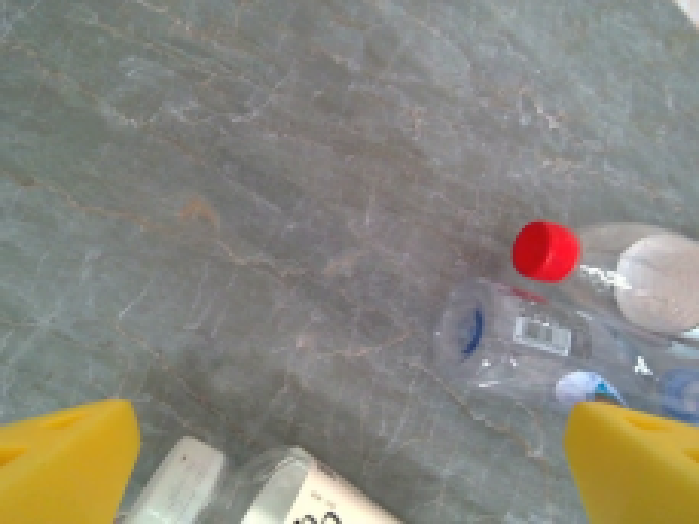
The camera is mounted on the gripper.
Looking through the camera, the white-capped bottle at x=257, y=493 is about 15.7cm away.
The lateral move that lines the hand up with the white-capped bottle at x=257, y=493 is 3.4cm left.
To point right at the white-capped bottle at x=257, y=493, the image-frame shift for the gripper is down.
